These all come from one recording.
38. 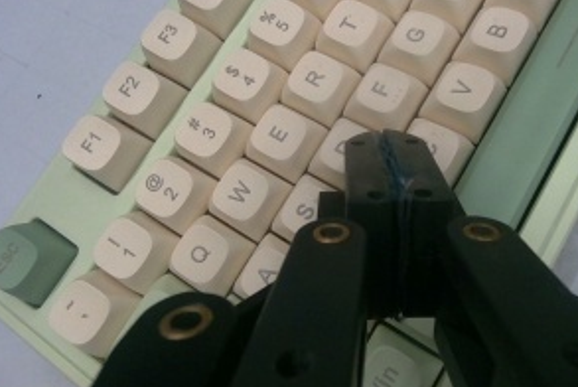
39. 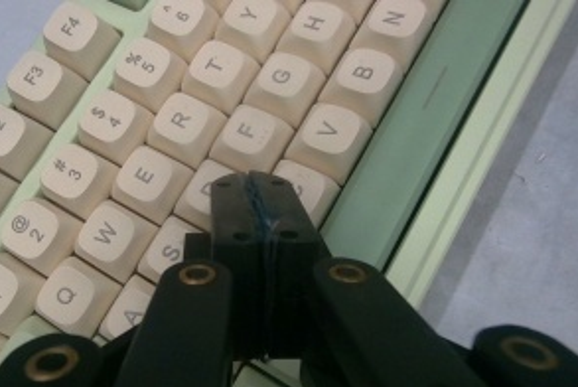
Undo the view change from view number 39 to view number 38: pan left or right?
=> Right
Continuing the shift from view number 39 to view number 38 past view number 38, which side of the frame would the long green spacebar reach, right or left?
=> Right
